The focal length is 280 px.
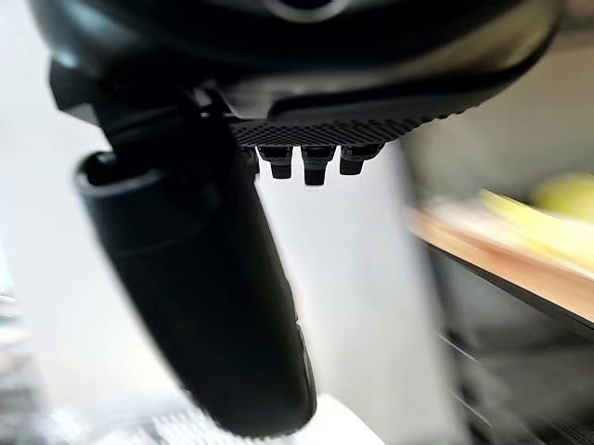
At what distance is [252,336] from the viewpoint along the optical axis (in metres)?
0.067

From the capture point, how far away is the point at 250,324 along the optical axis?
0.213 ft

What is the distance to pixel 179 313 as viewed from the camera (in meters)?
0.061

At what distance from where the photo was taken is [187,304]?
6.0 centimetres

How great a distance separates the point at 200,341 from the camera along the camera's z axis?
0.064 meters

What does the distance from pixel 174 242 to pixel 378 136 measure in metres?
0.058

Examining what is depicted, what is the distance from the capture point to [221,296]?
2.38 inches

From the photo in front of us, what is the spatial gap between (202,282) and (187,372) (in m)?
0.028

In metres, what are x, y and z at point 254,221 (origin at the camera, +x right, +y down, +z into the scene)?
(-0.009, -0.002, 0.062)

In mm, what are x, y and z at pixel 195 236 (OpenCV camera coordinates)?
(-20, 1, 54)

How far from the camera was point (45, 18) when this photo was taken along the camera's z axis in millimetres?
47

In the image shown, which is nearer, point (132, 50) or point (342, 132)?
point (132, 50)

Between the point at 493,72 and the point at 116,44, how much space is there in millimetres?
65

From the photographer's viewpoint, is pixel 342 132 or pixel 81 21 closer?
pixel 81 21

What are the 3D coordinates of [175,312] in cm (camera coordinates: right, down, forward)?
(-2.6, 1.8, 6.1)

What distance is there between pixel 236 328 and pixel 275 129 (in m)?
0.048

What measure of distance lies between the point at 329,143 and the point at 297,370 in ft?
0.218

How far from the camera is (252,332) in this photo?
6.6 cm

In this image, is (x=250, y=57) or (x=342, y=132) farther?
(x=342, y=132)

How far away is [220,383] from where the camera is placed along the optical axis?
7.3 centimetres

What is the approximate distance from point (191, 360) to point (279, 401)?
0.030 m
